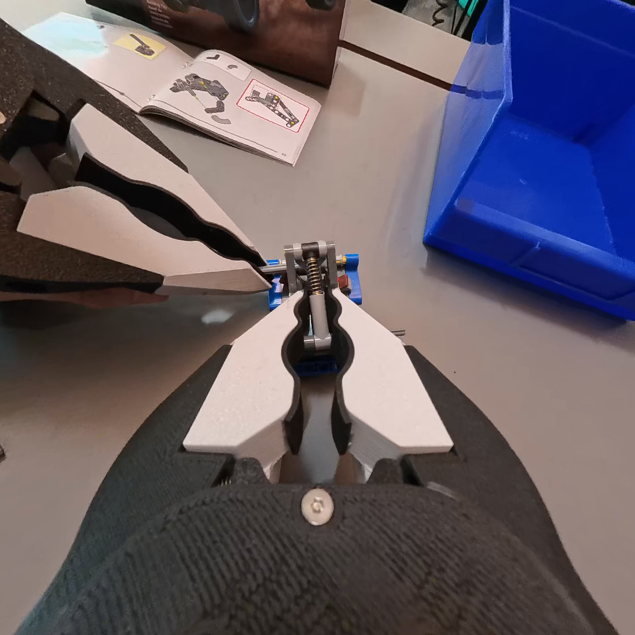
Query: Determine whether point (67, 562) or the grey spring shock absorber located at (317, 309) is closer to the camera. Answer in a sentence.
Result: Depth-wise, of point (67, 562) and the grey spring shock absorber located at (317, 309), the nearer is point (67, 562).
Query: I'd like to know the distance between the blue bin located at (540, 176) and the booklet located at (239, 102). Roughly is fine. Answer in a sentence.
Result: A straight line from the blue bin located at (540, 176) to the booklet located at (239, 102) would be 12 inches long.
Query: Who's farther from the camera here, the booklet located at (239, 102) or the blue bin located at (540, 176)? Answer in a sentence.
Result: Depth comparison of the booklet located at (239, 102) and the blue bin located at (540, 176): the farther is the blue bin.
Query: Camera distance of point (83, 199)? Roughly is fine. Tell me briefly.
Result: The camera's distance to point (83, 199) comes out to 4 inches.
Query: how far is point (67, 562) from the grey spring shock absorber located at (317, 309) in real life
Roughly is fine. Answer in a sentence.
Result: Measured point to point, the grey spring shock absorber located at (317, 309) and point (67, 562) are 4 inches apart.
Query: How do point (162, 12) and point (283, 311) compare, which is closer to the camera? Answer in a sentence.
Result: From the camera's viewpoint, the closer of point (162, 12) and point (283, 311) is point (283, 311).
